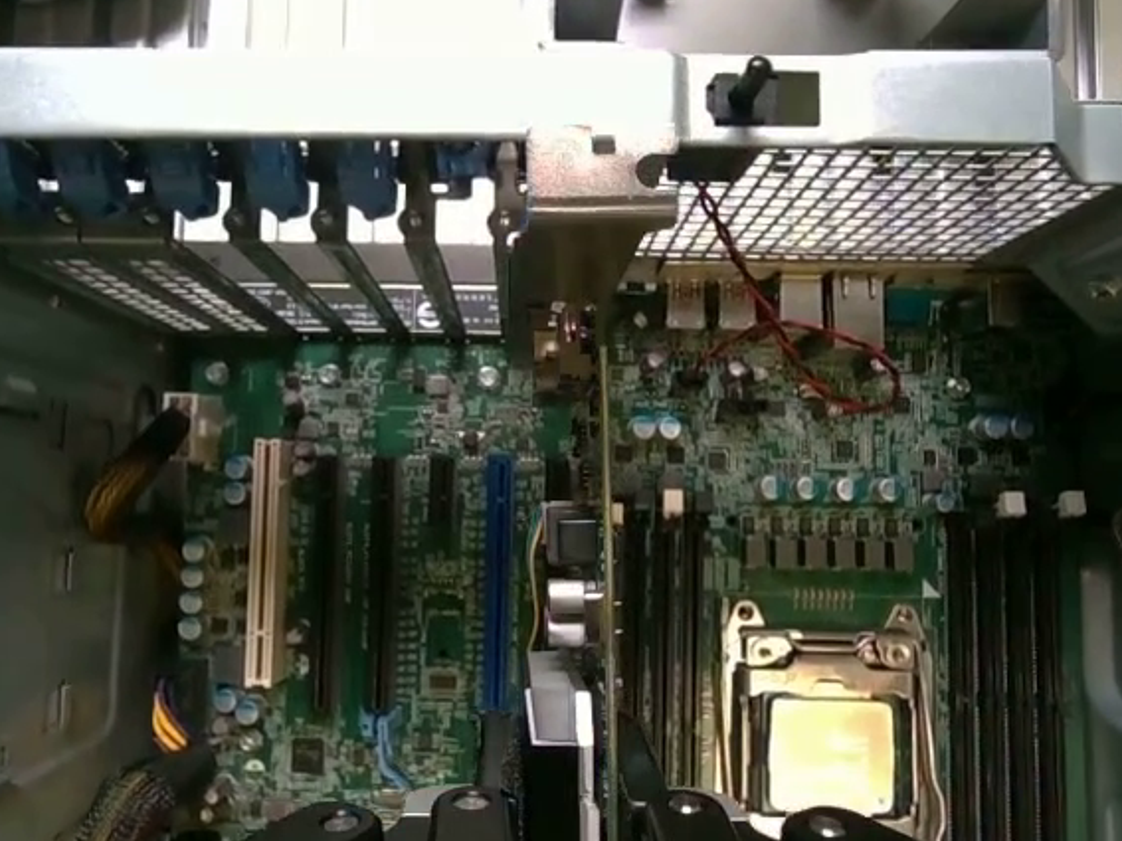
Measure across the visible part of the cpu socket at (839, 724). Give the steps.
Actual size ≈ 7.1 cm
Edges: (727, 724), (935, 724)
Apparent size = 935 − 727 = 208 px
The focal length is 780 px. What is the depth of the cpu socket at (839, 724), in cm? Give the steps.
Depth = focal length × actual size ÷ apparent size = 780 × 7.1 ÷ 208 = 26.6 cm
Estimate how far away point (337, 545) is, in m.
0.280
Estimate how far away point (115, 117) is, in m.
0.137
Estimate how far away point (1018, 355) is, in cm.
28.0
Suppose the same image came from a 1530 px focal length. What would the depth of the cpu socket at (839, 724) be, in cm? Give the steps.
Depth = focal length × actual size ÷ apparent size = 1530 × 7.1 ÷ 208 = 52.2 cm
